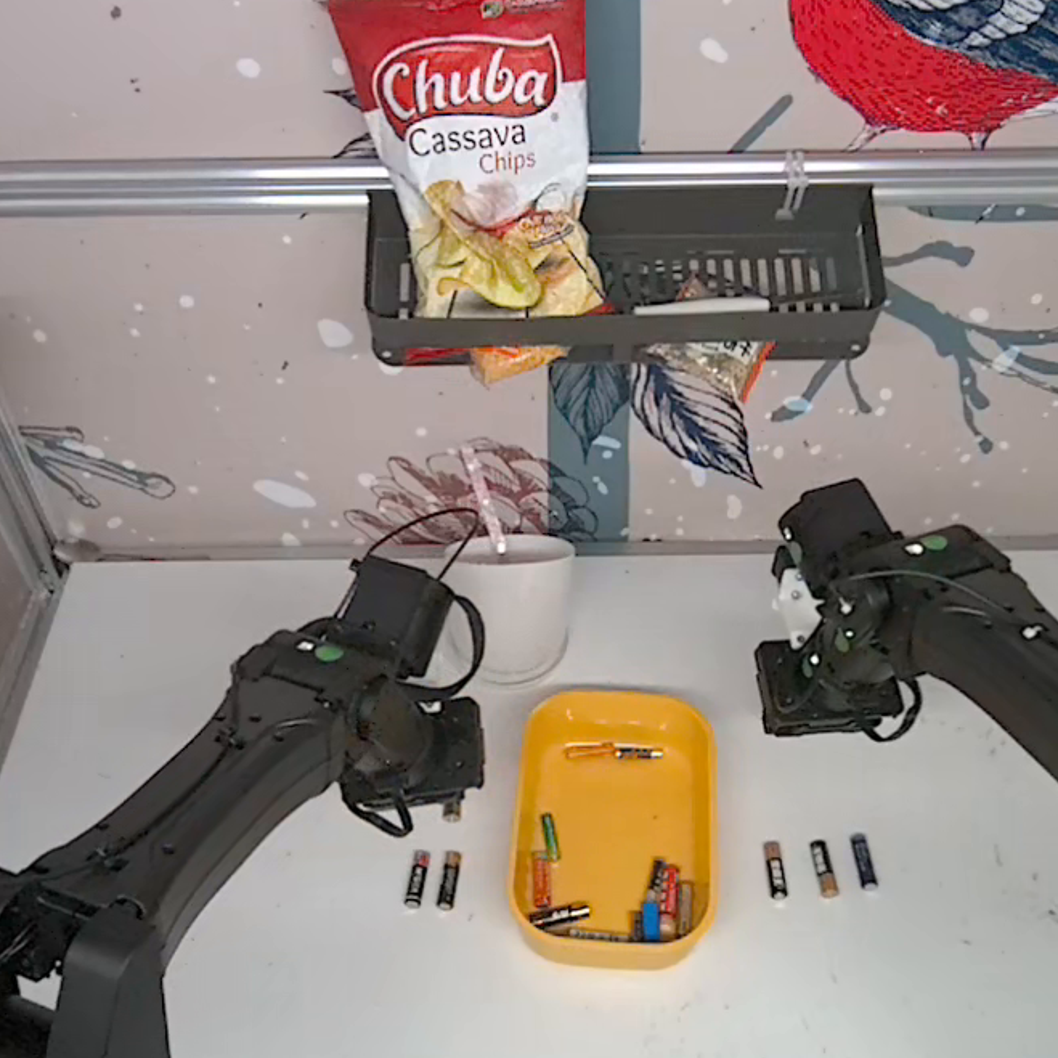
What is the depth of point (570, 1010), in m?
0.917
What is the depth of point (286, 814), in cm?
61.3
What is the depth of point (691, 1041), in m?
0.900
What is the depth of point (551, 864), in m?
0.995
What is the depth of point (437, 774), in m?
0.806
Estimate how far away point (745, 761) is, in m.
1.065
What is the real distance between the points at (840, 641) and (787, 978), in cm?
30.9
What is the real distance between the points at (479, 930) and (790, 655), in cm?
34.2
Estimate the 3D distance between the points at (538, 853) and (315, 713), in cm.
41.4
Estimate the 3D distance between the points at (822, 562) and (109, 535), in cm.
81.6
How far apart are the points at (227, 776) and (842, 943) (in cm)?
58.3
